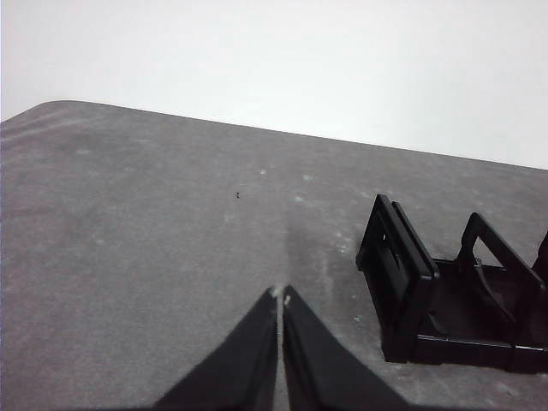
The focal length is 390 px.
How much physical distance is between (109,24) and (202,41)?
6.13 inches

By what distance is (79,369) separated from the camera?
24.2 cm

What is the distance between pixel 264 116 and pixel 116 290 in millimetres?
487

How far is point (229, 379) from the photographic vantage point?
75 mm

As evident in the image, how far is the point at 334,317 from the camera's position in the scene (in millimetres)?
315

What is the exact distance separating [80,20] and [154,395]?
2.119ft

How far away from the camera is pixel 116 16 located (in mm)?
647

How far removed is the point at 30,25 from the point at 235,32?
34.6cm

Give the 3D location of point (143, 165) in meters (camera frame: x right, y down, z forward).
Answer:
(-0.180, -0.053, 0.512)

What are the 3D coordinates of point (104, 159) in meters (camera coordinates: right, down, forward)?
(-0.230, -0.061, 0.512)

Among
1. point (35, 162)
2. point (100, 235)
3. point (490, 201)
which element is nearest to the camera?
point (100, 235)

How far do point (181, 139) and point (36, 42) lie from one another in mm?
316

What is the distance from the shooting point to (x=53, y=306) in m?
0.284

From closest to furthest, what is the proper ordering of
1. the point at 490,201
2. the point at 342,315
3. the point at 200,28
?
the point at 342,315
the point at 490,201
the point at 200,28

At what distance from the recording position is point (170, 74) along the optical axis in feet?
2.258

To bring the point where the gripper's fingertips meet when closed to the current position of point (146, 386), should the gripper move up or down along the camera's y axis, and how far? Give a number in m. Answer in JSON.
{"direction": "down", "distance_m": 0.081}

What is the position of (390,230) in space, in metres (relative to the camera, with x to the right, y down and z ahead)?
(0.088, 0.020, 0.312)

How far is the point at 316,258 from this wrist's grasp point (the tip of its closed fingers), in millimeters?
264

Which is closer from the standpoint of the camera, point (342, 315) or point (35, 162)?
point (342, 315)

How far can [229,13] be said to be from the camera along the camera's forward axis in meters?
0.642

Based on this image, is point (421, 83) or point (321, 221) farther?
point (421, 83)

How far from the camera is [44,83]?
2.292ft

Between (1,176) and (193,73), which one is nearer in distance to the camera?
(1,176)

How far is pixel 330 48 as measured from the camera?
2.185 ft

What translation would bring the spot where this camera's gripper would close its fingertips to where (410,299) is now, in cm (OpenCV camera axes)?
(8.5, 3.2, 13.6)

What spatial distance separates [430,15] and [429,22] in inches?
0.40

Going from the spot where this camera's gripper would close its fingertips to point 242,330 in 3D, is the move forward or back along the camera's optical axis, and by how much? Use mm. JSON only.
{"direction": "back", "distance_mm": 29}
